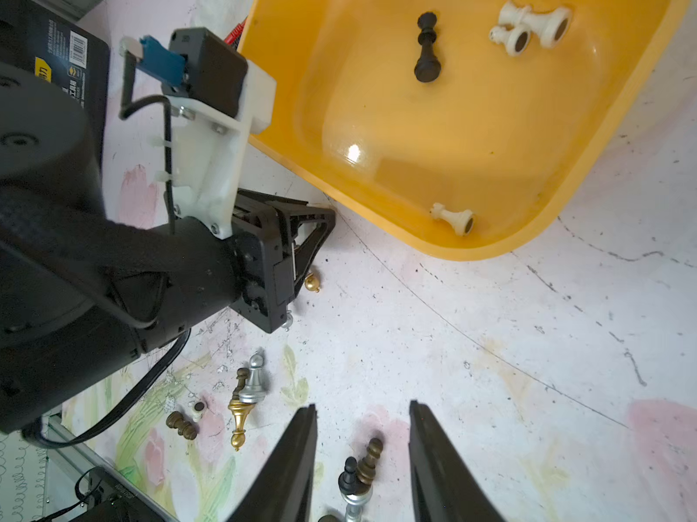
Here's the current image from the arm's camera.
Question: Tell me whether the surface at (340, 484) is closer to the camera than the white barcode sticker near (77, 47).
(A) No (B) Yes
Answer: B

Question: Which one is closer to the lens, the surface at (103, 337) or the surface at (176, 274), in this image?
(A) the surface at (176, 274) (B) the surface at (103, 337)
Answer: B

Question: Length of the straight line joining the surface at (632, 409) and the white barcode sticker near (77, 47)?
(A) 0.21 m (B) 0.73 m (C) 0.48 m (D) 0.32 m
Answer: B

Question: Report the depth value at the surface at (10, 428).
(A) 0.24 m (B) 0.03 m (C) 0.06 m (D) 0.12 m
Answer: D

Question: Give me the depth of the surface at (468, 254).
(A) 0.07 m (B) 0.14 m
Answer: B

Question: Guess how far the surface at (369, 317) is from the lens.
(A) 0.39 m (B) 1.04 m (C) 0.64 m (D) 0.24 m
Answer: D

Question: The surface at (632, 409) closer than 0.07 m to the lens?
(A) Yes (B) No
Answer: B

